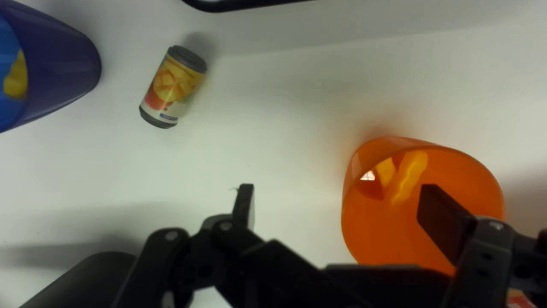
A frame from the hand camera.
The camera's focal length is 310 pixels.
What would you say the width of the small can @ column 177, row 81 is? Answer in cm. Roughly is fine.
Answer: Roughly 3 cm.
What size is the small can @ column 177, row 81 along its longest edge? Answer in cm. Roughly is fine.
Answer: 5 cm or so.
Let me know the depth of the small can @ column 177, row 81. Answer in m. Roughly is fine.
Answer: Roughly 0.20 m from the viewpoint.
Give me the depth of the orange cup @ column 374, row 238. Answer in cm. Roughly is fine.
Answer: The camera is 21 cm from the orange cup @ column 374, row 238.
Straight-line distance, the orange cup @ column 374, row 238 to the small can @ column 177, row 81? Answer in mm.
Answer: Around 168 mm, point to point.
